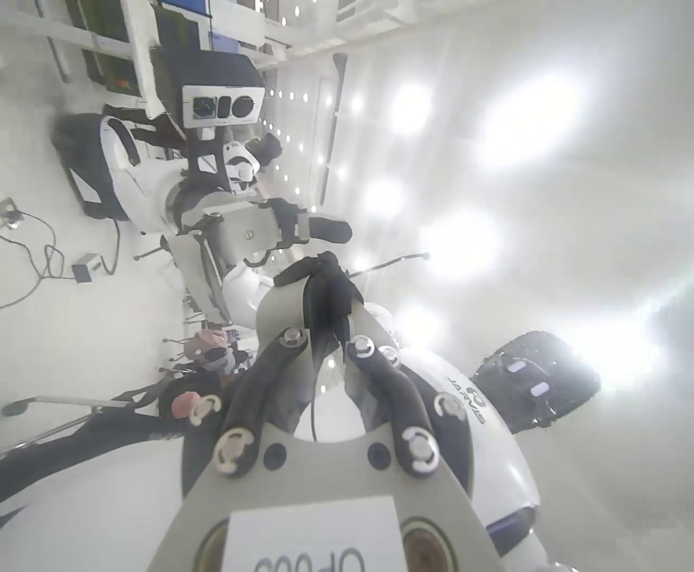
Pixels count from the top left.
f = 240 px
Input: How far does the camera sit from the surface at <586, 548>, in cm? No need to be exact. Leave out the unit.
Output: 311
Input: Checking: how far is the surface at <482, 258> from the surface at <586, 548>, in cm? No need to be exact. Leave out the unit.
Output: 398
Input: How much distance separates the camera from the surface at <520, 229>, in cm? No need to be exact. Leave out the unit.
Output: 326
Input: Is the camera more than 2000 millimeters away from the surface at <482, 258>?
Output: yes
